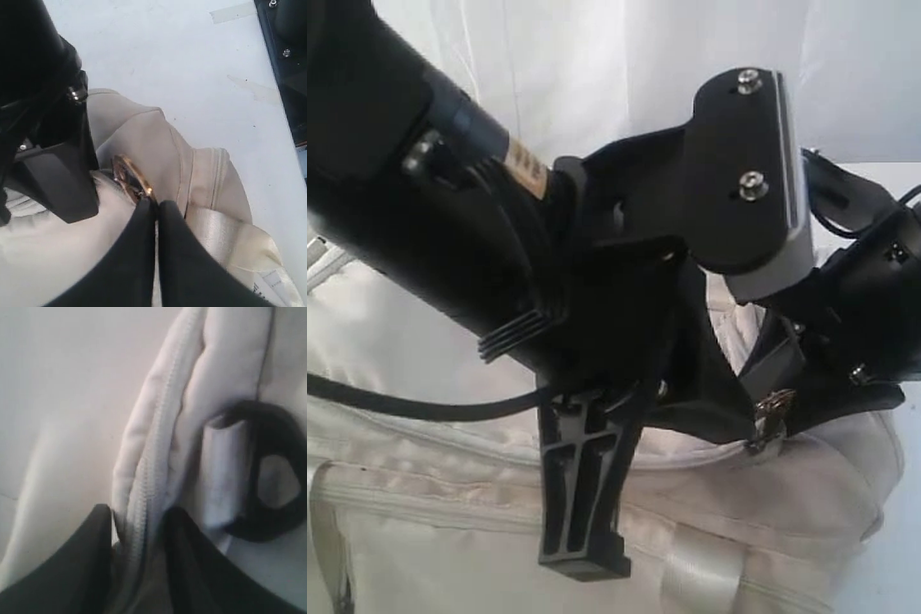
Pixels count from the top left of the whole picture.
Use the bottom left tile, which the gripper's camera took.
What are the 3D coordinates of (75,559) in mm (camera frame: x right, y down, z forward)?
(-19, 25, 79)

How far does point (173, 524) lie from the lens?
105 millimetres

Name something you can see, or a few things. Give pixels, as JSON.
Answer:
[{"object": "black D-ring", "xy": [286, 480]}, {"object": "grey zipper track", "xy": [157, 435]}]

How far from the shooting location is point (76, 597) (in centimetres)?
6.3

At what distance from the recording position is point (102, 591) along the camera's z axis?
0.10 meters

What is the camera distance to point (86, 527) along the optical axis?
0.318 feet

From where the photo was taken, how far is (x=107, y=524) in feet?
0.34

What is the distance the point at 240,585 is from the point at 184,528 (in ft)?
0.10

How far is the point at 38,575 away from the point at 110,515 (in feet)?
0.13

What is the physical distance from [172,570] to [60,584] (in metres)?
0.04

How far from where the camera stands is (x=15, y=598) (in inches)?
2.41

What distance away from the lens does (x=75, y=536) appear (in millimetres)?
91

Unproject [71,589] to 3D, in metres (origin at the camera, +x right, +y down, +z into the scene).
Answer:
(-0.017, 0.027, 0.066)

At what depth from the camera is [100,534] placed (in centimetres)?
9.3
